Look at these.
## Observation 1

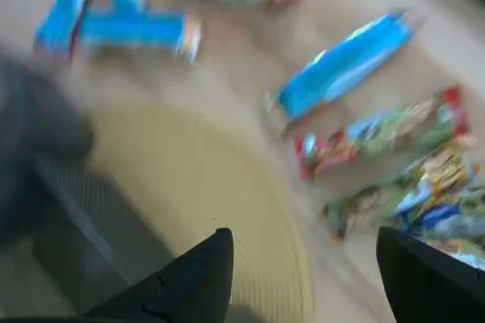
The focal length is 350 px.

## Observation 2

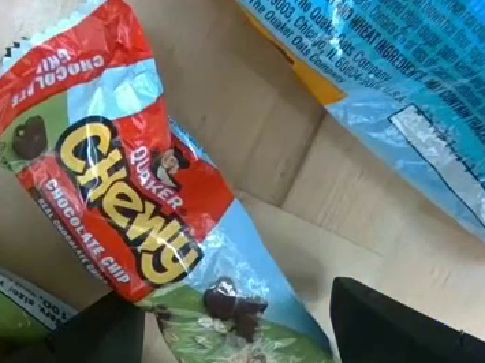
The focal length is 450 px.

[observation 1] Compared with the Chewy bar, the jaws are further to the left in the image.
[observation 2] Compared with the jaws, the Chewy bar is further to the right in the image.
